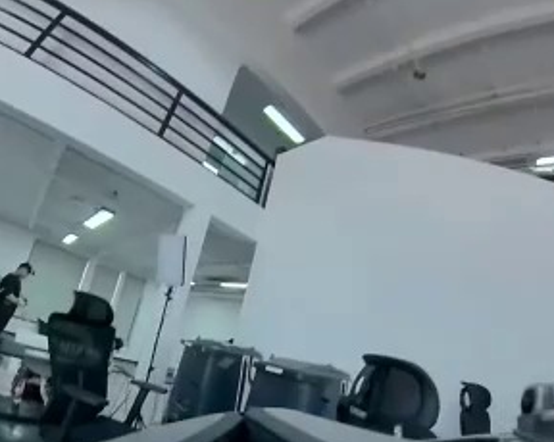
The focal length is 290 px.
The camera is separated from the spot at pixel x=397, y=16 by 15.5 ft.
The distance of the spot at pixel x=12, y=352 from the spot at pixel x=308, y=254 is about 9.6 ft.
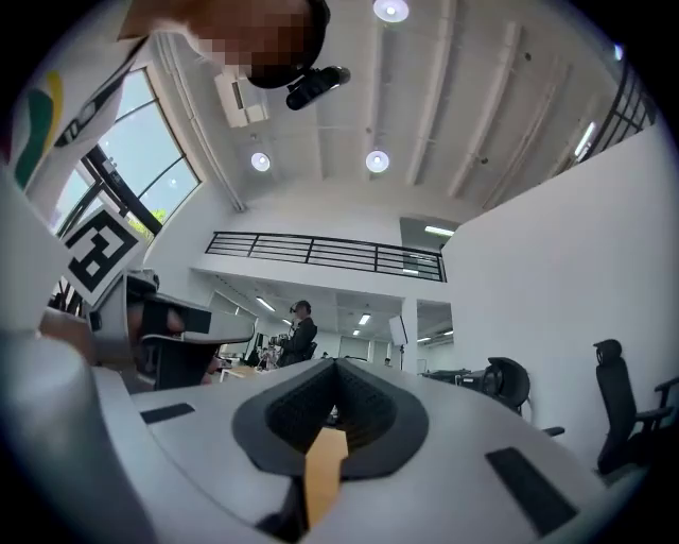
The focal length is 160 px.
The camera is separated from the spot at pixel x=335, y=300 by 13.5 ft.
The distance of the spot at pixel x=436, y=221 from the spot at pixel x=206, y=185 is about 22.3 ft.
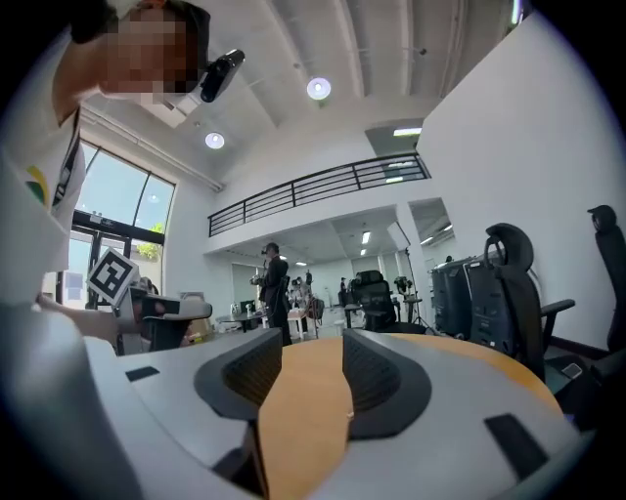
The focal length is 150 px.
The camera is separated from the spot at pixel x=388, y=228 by 7.1 ft.
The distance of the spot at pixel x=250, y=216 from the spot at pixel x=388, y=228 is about 11.0 ft.
